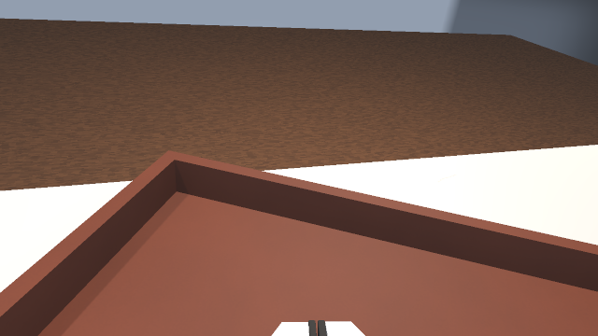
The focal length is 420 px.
My camera shows the point at (549, 162); should I move up or down in this frame to point straight at it? Use a full sentence.
=> To aim directly at the point at (549, 162), the end effector must shift, in its own camera frame, up.
By how much should the gripper move forward to bring its tips level with the point at (5, 229) in metres? Use a full sentence.
=> Looking down the gripper's axis, the fingertips are behind the point at (5, 229) by 0.080 m.
From the wrist camera view, is the point at (5, 229) on the gripper's left side?
=> Yes.
Hey, is the point at (243, 291) within 0.12 m of your fingertips right now?
=> Yes.
Tool tip moves 0.39 m along its heading. Still short of the point at (549, 162) afterwards?
=> No.
Would you need to slide right to line up with the point at (549, 162)?
=> Yes.
